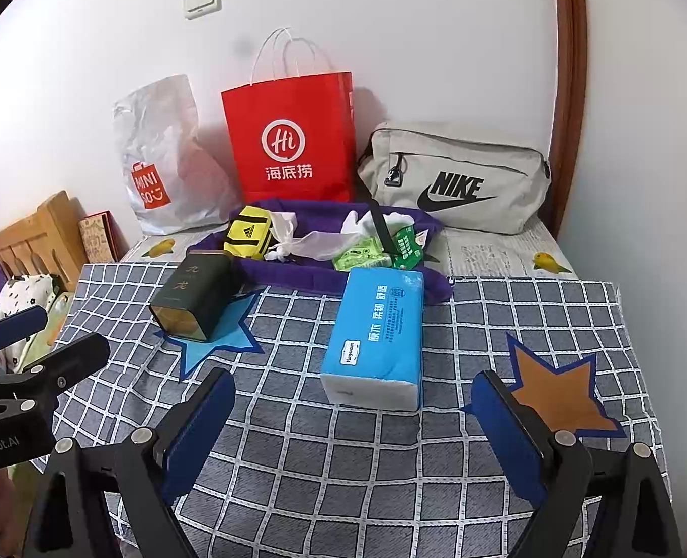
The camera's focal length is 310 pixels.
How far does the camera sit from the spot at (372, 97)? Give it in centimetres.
I'd say 57.2 cm.
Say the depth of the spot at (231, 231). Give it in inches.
19.3 in or so.
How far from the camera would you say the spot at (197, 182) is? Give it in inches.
That's 21.3 in.
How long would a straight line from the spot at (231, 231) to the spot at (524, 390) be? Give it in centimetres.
Close to 48.0 cm.
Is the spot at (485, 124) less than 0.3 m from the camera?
No
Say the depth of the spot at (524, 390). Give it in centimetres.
It's 27.6 cm away.
